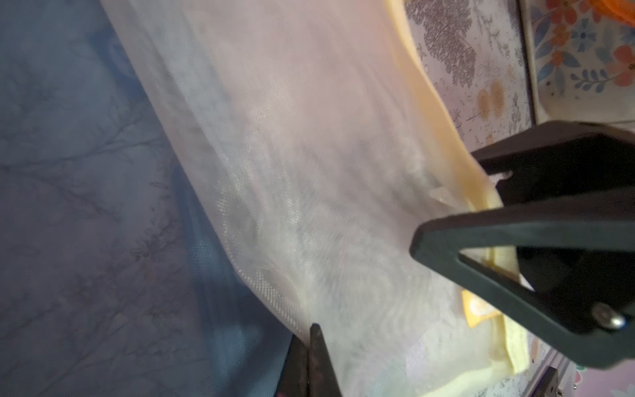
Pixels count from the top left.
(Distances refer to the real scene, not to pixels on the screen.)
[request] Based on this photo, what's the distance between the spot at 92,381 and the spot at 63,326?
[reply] 0.7 inches
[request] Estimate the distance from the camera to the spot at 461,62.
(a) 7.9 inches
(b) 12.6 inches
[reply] (a)
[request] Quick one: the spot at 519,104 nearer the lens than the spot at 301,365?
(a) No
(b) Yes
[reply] (a)
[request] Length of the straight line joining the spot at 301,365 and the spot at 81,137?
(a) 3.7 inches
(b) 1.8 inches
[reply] (a)
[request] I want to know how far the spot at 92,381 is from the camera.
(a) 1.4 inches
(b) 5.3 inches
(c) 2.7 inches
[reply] (c)
